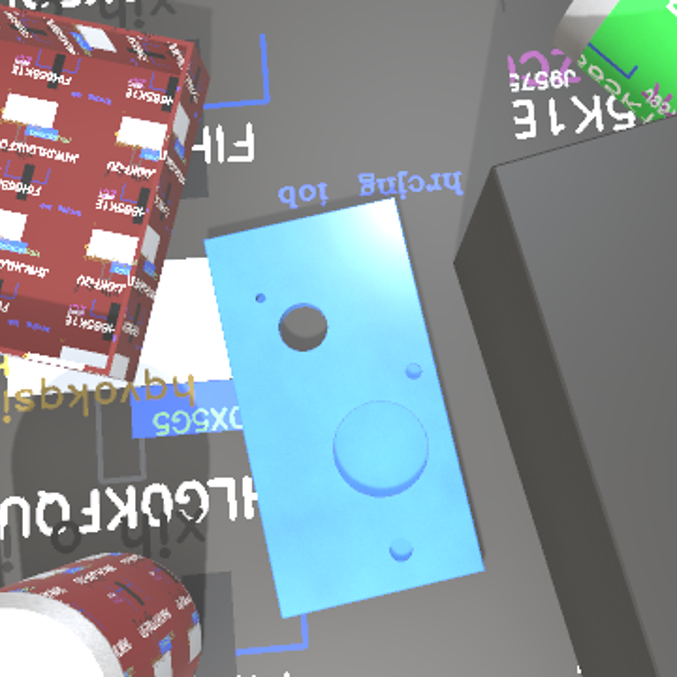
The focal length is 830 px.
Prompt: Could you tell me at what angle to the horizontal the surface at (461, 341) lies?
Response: 0 degrees

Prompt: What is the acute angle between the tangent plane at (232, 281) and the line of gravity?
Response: 90 degrees

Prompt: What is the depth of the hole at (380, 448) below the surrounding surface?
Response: 0.5 cm

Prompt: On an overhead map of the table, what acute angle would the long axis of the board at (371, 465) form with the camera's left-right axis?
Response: 77 degrees

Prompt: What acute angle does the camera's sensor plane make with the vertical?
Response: 82 degrees

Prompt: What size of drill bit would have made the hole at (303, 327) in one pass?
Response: 2.1 cm

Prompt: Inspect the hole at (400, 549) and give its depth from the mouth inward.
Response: 0.4 cm

